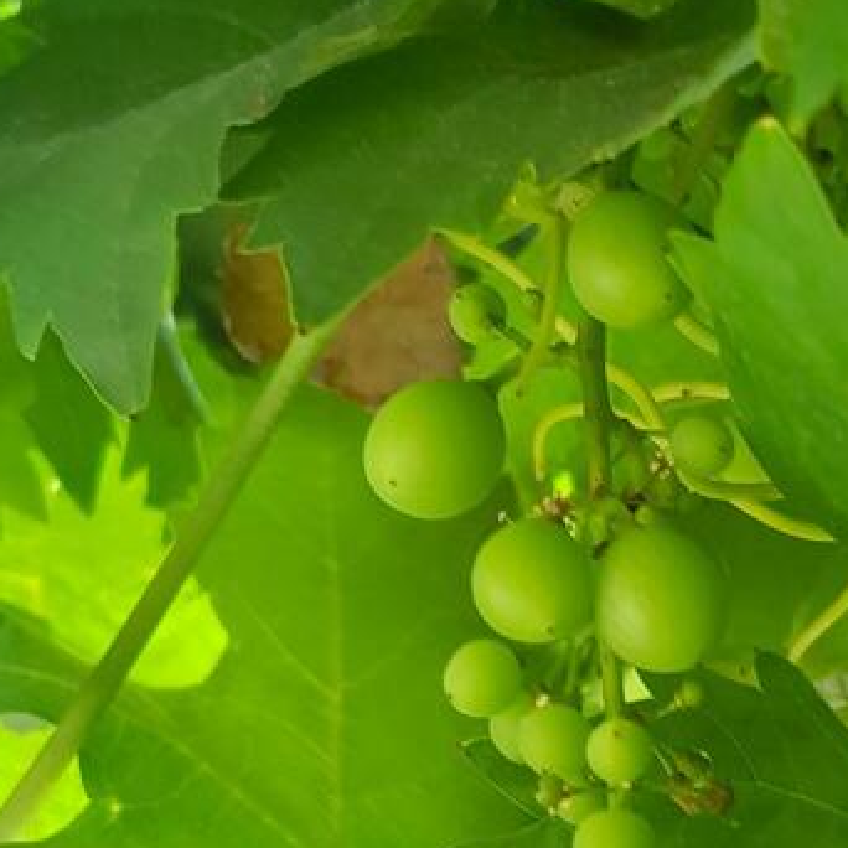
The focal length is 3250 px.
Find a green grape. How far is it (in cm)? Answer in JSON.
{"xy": [660, 598], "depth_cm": 34.9}
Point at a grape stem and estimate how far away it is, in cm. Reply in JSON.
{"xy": [157, 588], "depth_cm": 42.0}
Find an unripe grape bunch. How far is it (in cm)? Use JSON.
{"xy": [574, 660], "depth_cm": 37.4}
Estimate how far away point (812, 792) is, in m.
0.373
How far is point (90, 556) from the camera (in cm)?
46.7
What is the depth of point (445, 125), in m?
0.347
